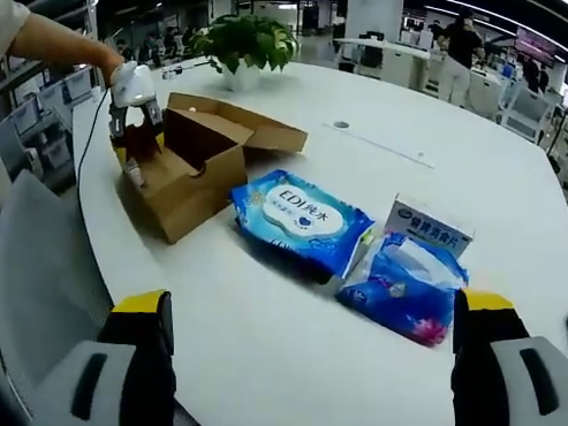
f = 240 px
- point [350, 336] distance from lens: 229 mm
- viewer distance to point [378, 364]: 202 mm
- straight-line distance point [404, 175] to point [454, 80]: 2472 mm
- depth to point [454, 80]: 1812 mm
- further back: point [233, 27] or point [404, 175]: point [233, 27]
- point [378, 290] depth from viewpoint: 223 mm
